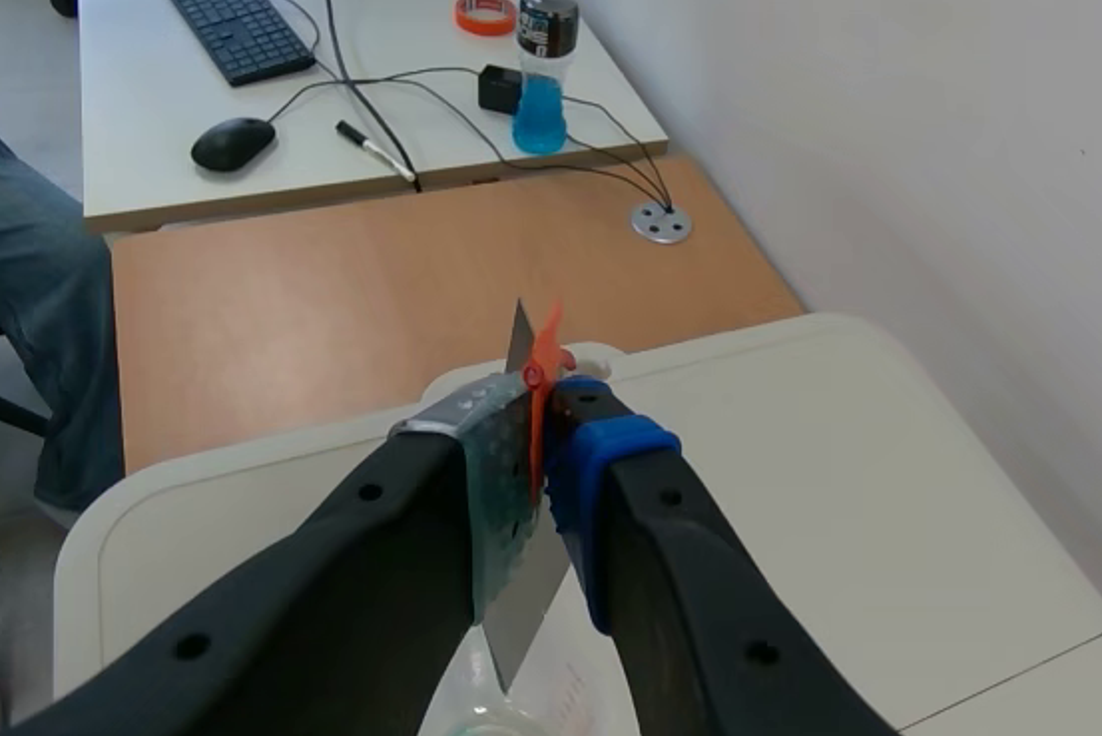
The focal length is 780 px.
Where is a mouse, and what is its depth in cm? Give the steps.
Position in the image: (232, 146)
Endpoints: (196, 163), (271, 125)
Size in the image = √((271 − 196)² + (163 − 125)²) = 84 px
Physical size ≈ 9.6 cm
Distance from the camera = focal length × physical size / size in the image = 780 × 9.6 / 84 = 89.1 cm
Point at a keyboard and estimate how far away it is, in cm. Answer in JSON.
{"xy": [236, 6], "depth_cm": 105.9}
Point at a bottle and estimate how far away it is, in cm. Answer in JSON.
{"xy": [543, 62], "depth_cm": 90.2}
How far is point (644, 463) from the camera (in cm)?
10.0
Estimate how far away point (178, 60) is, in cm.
99.4
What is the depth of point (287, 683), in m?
0.068
